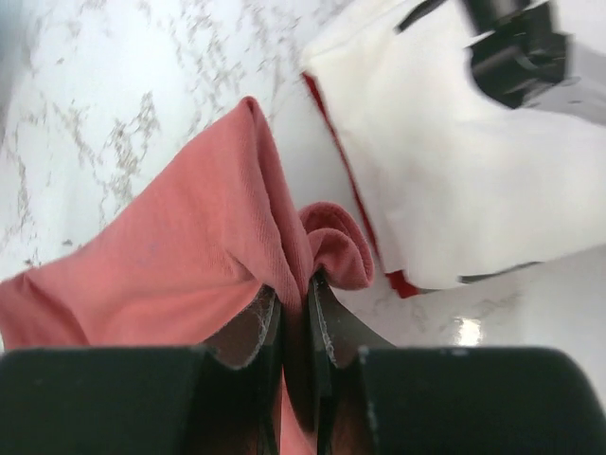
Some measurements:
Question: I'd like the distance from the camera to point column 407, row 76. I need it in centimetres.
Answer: Roughly 25.2 cm.

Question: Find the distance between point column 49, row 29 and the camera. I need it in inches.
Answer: Approximately 18.3 in.

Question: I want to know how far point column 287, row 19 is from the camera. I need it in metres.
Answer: Close to 0.361 m.

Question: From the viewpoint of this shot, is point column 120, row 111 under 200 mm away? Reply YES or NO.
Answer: NO

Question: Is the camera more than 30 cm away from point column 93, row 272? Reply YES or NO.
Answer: NO

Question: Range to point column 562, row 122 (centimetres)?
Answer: Its depth is about 21.3 cm.

